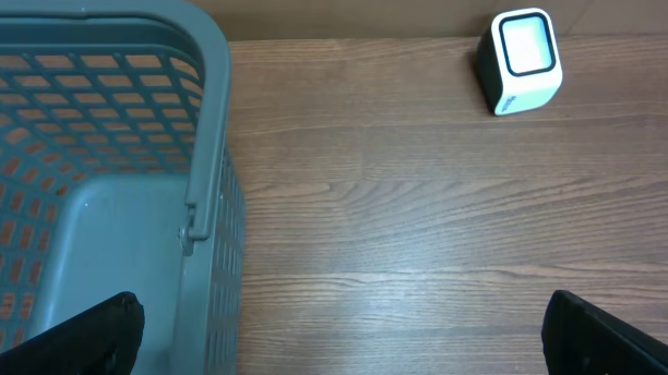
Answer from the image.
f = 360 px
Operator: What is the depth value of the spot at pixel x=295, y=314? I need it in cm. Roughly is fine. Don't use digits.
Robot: Forty-four centimetres.
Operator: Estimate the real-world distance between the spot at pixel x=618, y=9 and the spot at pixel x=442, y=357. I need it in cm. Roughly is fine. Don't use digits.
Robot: Fifty-eight centimetres.
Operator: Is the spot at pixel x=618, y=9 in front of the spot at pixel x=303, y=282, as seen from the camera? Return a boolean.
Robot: False
